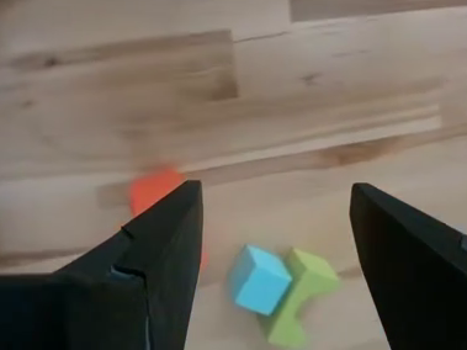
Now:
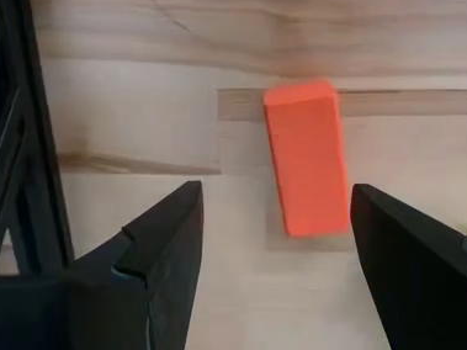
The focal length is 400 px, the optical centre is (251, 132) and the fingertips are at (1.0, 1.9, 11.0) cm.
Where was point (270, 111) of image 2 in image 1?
[135, 196]
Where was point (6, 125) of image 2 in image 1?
out of view
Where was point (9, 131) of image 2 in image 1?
out of view
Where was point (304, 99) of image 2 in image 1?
[158, 182]
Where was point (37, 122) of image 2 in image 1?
out of view
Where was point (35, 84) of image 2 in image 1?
out of view
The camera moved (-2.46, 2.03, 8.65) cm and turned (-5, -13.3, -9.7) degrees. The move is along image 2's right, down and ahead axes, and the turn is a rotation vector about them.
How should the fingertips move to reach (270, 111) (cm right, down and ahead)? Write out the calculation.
In image 1: (135, 196)
Lens distortion: small
With the camera's turn undone = (135, 196) rotated by (5, 13.3, 9.7) degrees = (225, 147)
Parallax in x = 225 - 270 = -45 px
Pixels from centre = 225 - 251 = -26 px
Depth = (focal length × move right - pixels from centre × move ahead) / parallax = (400 × (-2.46) - (-26) × 8.65) / (-45) = (-984 - (-224.9)) / (-45) = -759.1 / (-45) = 16.9 cm
Right of the camera = (x - centre x) × depth / focal length = (270 - 251) × 16.9 / 400 = 0.8 cm
Down from the camera = (y - centre y) × depth / focal length = (111 - 132) × 16.9 / 400 = -0.9 cm
Offset = (right, down, depth) - fingertips = (0.8, -0.9, 16.9) - (1.0, 1.9, 11.0) = (-0.2, -2.8, 5.9) cm
Between the fingers? no
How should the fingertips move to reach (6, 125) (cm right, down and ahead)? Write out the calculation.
In image 1: out of view, so can't triangulate
Depth by eye ≈ 16.7 cm
Right of the camera = (x - centre x) × depth / focal length = (6 - 251) × 16.7 / 400 = -10.2 cm
Down from the camera = (y - centre y) × depth / focal length = (125 - 132) × 16.7 / 400 = -0.3 cm
Offset = (right, down, depth) - fingertips = (-10.2, -0.3, 16.7) - (1.0, 1.9, 11.0) = (-11.2, -2.2, 5.7) cm
Between the fingers? no
